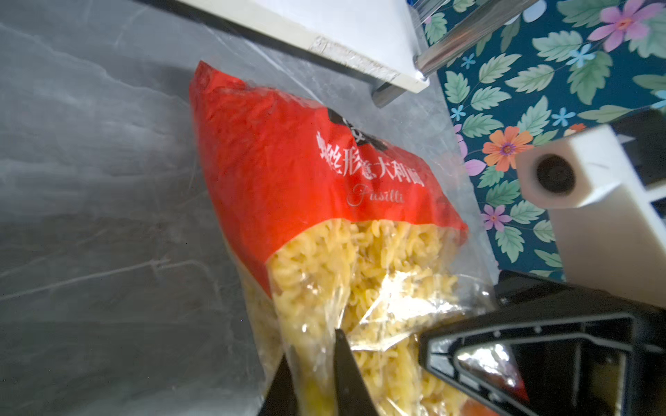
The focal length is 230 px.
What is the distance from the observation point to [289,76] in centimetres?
23.5

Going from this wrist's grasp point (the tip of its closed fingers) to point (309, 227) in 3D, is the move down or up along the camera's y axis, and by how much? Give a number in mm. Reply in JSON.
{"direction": "up", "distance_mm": 45}

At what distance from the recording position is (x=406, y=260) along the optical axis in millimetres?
111

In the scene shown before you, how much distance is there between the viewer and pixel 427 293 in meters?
0.116

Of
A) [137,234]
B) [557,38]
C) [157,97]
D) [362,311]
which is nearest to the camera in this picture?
[362,311]

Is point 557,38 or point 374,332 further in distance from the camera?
point 557,38

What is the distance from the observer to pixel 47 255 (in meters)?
0.111

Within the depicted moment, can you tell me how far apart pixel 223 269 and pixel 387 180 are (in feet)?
0.391

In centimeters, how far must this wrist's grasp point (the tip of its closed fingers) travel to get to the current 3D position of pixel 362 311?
2.2

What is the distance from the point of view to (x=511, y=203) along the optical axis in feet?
1.700

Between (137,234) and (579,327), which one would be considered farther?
(137,234)

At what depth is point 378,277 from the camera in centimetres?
10.2

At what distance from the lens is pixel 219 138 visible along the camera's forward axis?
9.6 centimetres

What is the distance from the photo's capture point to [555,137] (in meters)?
0.451

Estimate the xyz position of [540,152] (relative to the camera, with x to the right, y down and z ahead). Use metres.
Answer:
(0.120, -0.030, 0.126)

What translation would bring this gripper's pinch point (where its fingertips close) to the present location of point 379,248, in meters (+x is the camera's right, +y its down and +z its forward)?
(0.027, -0.035, 0.009)

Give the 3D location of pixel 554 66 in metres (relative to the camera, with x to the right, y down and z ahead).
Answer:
(0.442, -0.254, 0.437)

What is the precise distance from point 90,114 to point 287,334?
0.160 meters

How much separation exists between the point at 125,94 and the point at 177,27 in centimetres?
6.9

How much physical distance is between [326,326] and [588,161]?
0.140 metres

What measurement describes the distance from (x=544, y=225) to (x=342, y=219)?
604 mm

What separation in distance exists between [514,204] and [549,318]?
528 mm

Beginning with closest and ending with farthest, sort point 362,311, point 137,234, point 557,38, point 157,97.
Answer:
point 362,311 → point 137,234 → point 157,97 → point 557,38

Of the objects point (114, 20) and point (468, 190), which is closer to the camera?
point (114, 20)

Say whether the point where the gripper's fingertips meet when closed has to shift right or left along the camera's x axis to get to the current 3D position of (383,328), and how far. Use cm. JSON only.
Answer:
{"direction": "right", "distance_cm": 2.8}

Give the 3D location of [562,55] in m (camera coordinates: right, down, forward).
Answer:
(0.447, -0.266, 0.428)

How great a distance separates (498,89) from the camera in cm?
50.2
